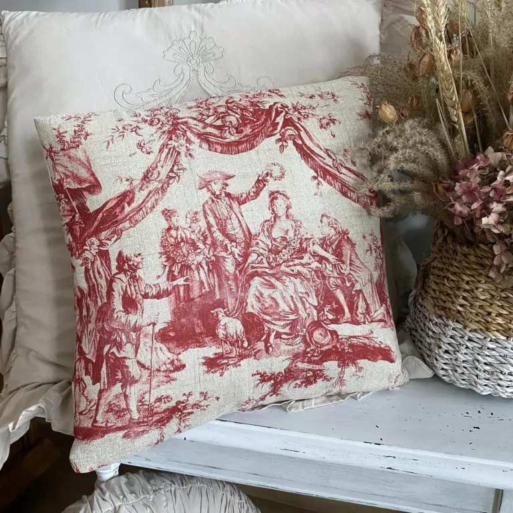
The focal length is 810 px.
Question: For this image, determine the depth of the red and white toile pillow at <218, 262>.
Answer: 37.8 inches

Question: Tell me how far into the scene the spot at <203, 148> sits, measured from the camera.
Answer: 38.5 inches

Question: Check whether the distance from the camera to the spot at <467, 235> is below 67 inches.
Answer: yep

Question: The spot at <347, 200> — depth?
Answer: 39.8 inches

